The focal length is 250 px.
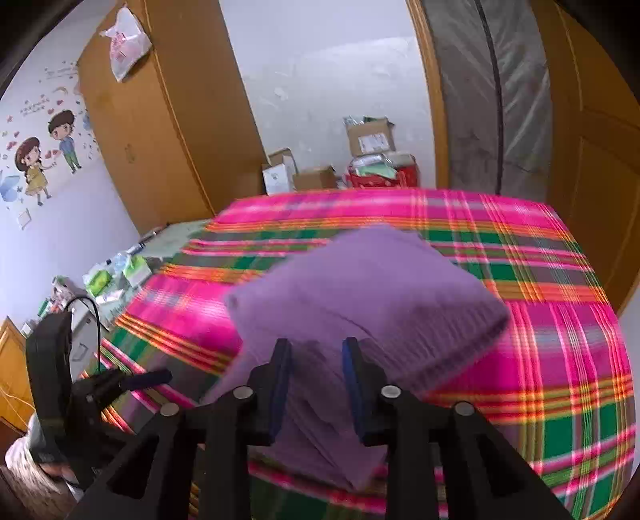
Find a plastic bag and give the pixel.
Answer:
[124, 44]

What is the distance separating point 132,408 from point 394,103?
130.6 cm

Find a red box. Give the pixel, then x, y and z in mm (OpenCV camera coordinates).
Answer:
(379, 172), at (259, -442, 924)

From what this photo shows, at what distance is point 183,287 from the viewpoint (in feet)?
1.174

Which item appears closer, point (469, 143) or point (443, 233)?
point (443, 233)

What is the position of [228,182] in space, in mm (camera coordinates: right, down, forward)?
(-425, -469, 1067)

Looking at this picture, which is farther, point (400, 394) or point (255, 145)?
point (255, 145)

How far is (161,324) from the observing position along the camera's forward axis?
30.1 cm

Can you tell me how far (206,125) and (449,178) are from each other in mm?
1177

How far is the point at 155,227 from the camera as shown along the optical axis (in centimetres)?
119.5

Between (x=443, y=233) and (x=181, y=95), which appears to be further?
(x=181, y=95)

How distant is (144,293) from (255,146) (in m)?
1.130

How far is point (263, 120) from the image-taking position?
1145 millimetres

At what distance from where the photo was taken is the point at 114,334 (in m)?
0.314

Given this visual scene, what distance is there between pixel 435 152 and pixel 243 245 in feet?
3.414

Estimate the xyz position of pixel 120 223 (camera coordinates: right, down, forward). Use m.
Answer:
(-1.291, -0.371, 1.202)

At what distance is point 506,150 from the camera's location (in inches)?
39.21

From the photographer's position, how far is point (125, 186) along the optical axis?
1.045m

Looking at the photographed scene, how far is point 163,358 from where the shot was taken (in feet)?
0.829
